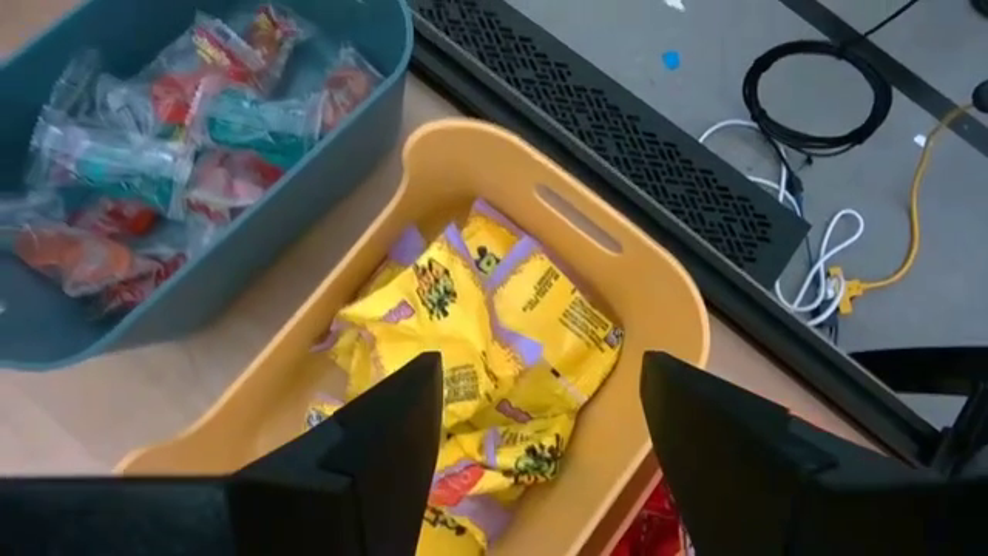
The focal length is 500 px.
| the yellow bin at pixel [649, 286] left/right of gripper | right |
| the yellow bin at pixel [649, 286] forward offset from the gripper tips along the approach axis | 9.5 cm |
